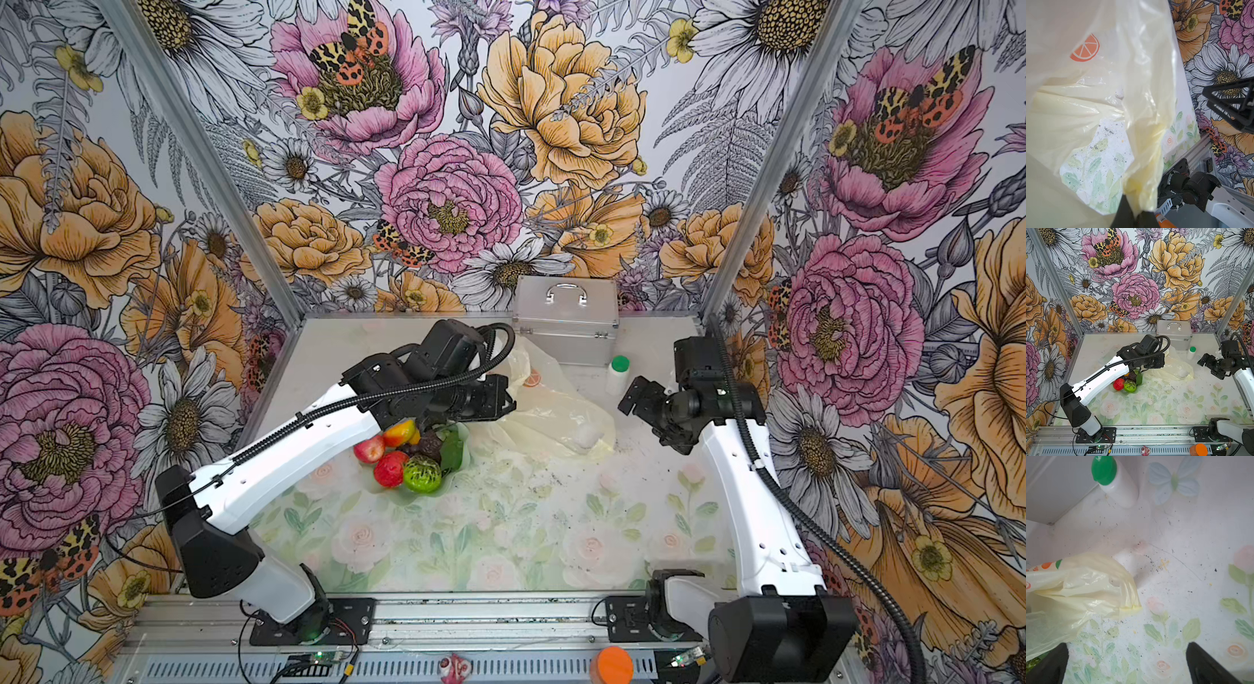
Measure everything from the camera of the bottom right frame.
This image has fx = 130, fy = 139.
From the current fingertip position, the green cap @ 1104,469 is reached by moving 33mm to the left, 137mm up and 185mm forward.
